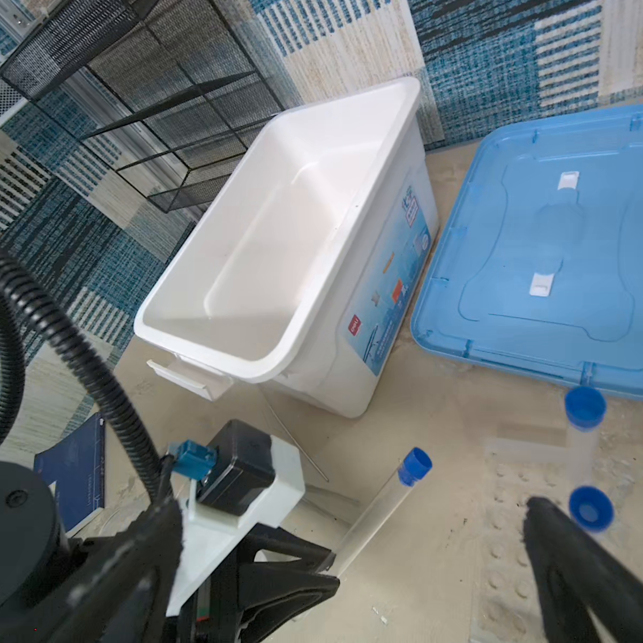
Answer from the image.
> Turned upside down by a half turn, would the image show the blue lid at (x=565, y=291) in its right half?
No
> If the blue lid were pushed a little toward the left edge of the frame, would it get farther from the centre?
No
